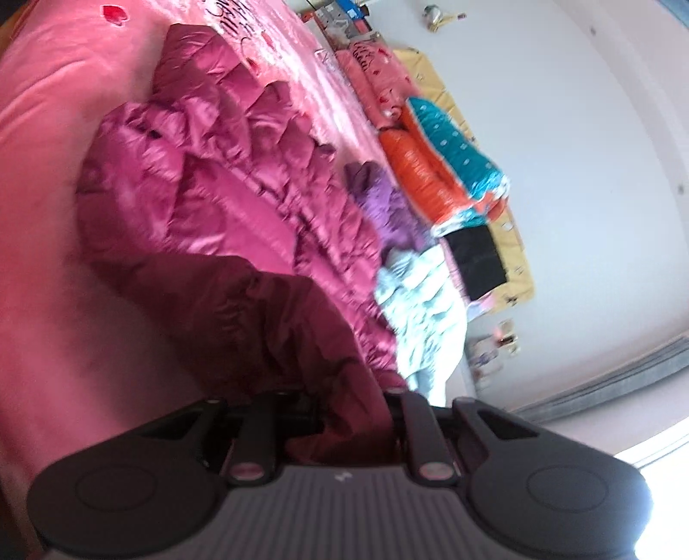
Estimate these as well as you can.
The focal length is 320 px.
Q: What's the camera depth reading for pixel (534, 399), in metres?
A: Pixel (534, 399) sits 1.73 metres from the camera.
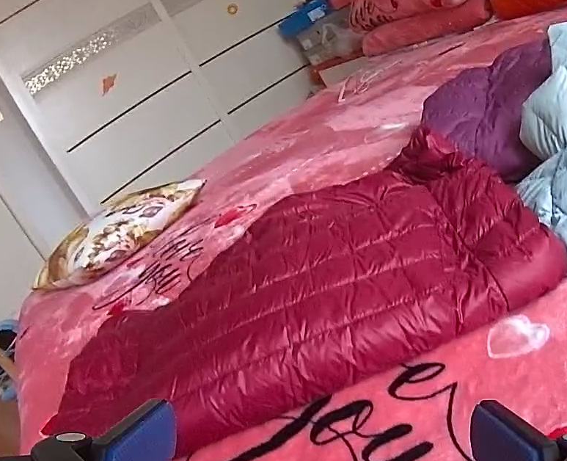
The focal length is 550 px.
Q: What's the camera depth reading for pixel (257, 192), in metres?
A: Pixel (257, 192) sits 1.08 metres from the camera.
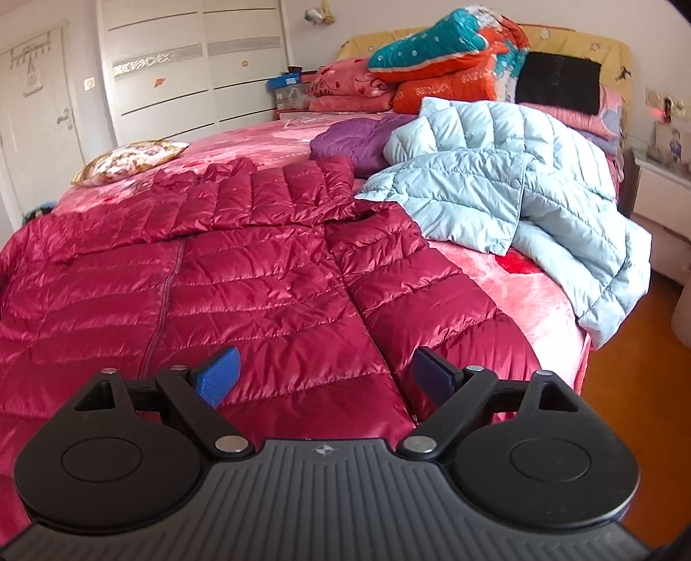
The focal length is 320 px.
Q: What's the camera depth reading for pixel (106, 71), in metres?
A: Pixel (106, 71) sits 1.42 metres from the camera.
